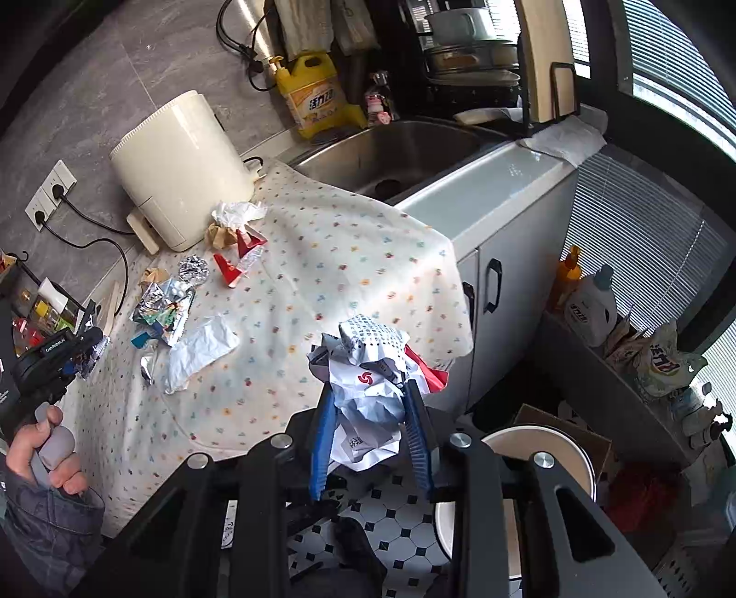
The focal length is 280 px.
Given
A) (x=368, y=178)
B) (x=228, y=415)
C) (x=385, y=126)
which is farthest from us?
(x=368, y=178)

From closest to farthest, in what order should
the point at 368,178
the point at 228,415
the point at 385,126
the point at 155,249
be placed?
the point at 228,415
the point at 155,249
the point at 385,126
the point at 368,178

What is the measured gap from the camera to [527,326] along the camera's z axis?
71.5 cm

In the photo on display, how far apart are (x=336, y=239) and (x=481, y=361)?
19.34 inches

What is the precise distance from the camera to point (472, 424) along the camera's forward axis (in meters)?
0.97

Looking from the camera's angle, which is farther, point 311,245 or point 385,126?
point 385,126

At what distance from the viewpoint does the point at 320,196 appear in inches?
14.30

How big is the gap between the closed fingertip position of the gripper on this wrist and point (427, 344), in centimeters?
21.9

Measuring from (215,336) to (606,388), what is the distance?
1003mm

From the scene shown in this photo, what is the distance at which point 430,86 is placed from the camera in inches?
17.56

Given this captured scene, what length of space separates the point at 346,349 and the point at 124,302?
58.5 cm

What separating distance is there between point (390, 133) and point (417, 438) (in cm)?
63.8

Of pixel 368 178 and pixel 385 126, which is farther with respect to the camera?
pixel 368 178

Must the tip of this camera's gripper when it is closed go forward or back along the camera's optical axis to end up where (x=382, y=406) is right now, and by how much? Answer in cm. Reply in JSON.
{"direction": "back", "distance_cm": 2.1}

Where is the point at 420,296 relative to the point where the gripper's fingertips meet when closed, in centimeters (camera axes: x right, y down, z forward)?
(5.1, -5.6, 14.6)

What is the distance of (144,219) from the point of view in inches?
16.62

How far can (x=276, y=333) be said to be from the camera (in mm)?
258

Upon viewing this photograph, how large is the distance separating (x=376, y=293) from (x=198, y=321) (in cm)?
22.8

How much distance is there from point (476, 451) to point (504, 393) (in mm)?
1052

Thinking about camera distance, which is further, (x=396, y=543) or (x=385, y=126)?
(x=396, y=543)

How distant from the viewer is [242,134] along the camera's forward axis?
0.54 m

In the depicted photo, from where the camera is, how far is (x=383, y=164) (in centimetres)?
60.5

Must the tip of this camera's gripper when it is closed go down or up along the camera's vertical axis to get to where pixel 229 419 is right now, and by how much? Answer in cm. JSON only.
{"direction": "down", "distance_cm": 6.1}

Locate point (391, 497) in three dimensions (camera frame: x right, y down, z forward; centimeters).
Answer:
(8.8, 68.8, 90.7)

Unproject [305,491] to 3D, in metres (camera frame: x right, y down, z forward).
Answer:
(-0.016, 0.045, 0.061)

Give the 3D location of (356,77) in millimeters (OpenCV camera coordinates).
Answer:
(-30, -608, 530)

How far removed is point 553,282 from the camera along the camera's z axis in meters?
0.63
